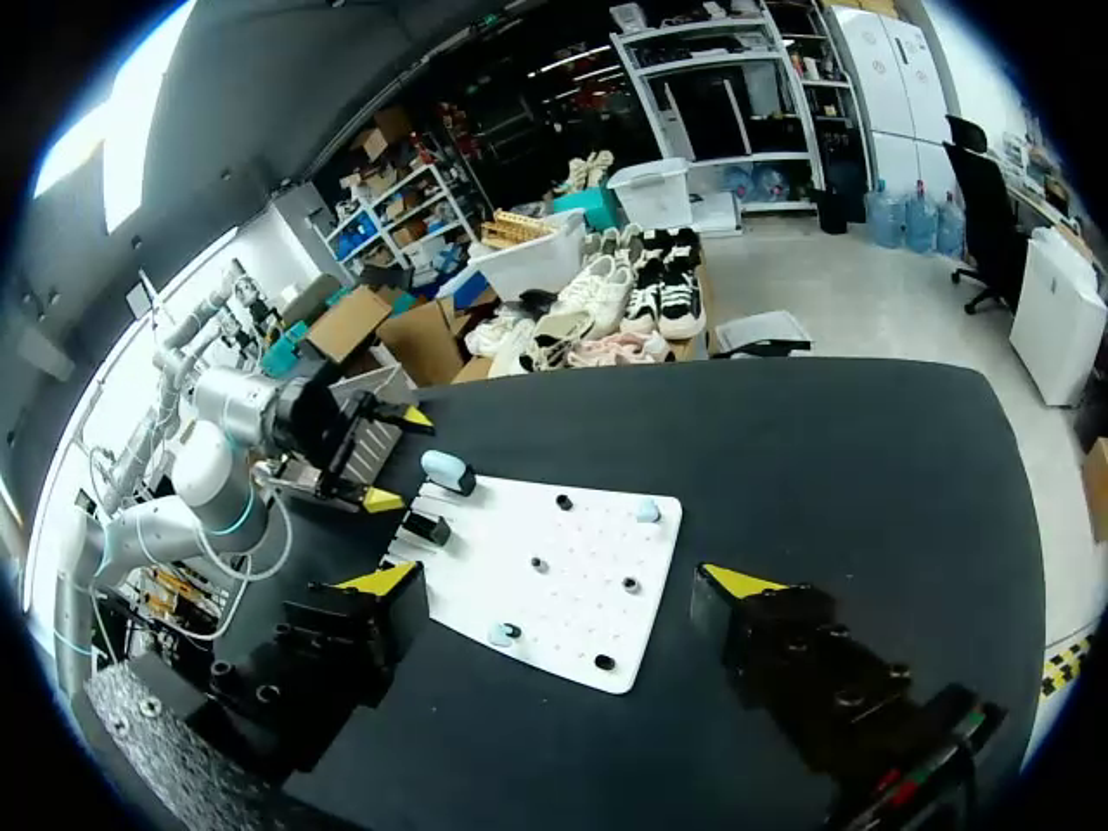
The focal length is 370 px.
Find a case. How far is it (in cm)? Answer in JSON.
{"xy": [447, 470], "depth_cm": 34.1}
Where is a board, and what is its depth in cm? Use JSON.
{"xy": [572, 573], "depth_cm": 27.3}
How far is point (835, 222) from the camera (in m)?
1.729
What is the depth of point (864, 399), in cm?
26.1
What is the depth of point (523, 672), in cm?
23.8
